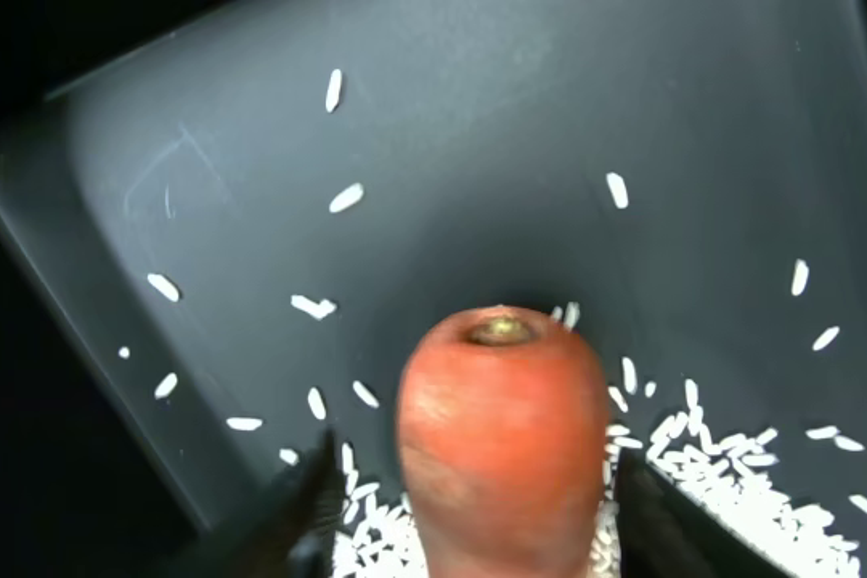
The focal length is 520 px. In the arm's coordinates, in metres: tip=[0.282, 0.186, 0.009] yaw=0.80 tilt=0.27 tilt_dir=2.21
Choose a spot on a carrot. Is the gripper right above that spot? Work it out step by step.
Carrot: pixel (503, 403)
Going straight down, the gripper lands at: (473, 475)
Error right in the picture ≈ 0.004 m
Error up in the picture ≈ 0.019 m
Picture right, in the arm's axes = (cos(yaw), sin(yaw)) = (cos(0.80), sin(0.80)) = (0.697, 0.717)
Picture up, in the arm's axes = (-sin(yaw), cos(yaw)) = (-0.717, 0.697)
Move = error right × picture right + error up × picture up = 0.004 × (0.697, 0.717) + 0.019 × (-0.717, 0.697) = (-0.011, 0.016) m
Target = tip + move = (0.282, 0.186) + (-0.011, 0.016) = (0.271, 0.202) m
Distance to move = √((-0.011)² + 0.016²) = 0.019 m
Lined up (within 0.02 m)? 0.019 < 0.02, so yes
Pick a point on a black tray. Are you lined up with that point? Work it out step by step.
Black tray: pixel (172, 174)
Going straight down, the gripper lands at: (473, 475)
Error right in the picture ≈ -0.058 m
Error up in the picture ≈ 0.054 m
Picture right, in the arm's axes = (cos(yaw), sin(yaw)) = (cos(0.80), sin(0.80)) = (0.697, 0.717)
Picture up, in the arm's axes = (-sin(yaw), cos(yaw)) = (-0.717, 0.697)
Move = error right × picture right + error up × picture up = -0.058 × (0.697, 0.717) + 0.054 × (-0.717, 0.697) = (-0.079, -0.004) m
Target = tip + move = (0.282, 0.186) + (-0.079, -0.004) = (0.203, 0.182) m
Distance to move = √((-0.079)² + (-0.004)²) = 0.079 m
Lined up (within 0.02 m)? 0.079 ≥ 0.02, so no
